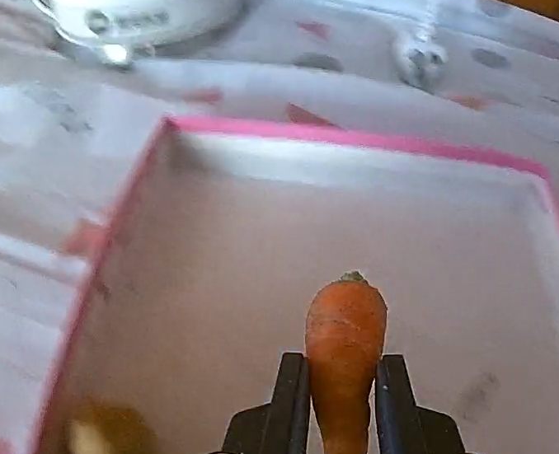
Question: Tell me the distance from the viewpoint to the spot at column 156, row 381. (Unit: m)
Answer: ~0.173 m

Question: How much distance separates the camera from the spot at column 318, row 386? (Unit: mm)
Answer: ~114 mm

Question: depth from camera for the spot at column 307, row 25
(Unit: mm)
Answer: ~363 mm

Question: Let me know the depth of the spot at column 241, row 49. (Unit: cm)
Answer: ~33.8 cm

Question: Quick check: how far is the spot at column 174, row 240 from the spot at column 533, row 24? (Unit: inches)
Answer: ~13.4 in

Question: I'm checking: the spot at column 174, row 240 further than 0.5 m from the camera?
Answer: No

